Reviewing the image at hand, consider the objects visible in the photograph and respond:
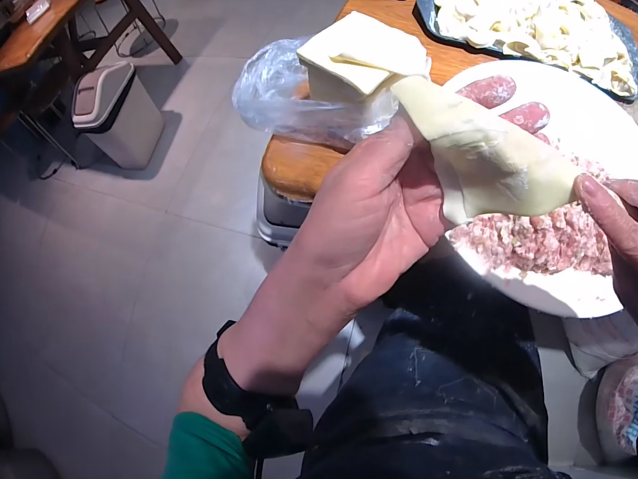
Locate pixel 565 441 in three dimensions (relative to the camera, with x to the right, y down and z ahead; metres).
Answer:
(0.746, 0.678, 0.824)

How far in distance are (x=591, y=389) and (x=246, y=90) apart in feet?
4.016

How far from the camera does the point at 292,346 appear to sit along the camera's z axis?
212mm

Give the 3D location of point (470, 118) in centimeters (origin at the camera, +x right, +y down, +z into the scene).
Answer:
(6.3, -5.3, 13.8)

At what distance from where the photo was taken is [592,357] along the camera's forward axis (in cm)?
79.9

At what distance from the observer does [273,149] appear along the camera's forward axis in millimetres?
418

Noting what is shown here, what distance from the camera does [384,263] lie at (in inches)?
7.34

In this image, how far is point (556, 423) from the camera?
86.3cm

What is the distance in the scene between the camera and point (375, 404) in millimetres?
386

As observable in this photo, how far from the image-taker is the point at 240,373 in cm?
23.0

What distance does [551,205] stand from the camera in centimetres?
14.6

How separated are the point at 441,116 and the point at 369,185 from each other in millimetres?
44

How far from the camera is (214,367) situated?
0.812ft

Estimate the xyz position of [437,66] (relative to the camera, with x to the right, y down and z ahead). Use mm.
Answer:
(152, -244, 440)

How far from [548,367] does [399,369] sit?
801 mm
